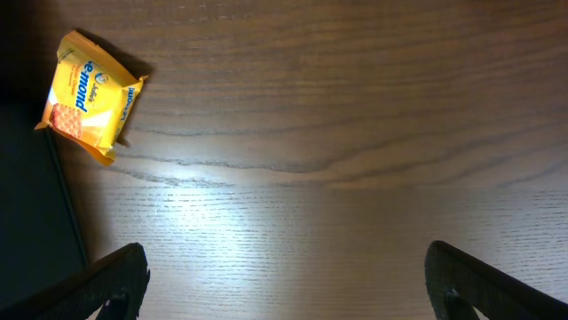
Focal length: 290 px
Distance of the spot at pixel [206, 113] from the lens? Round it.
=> From the viewpoint of this photo, the spot at pixel [206, 113] is 23 centimeters away.
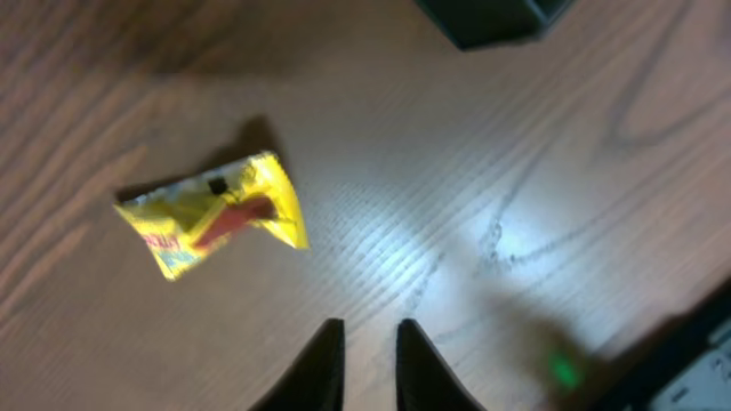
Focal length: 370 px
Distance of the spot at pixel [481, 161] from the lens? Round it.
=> From the viewpoint of this photo, the spot at pixel [481, 161] is 23 centimeters away.
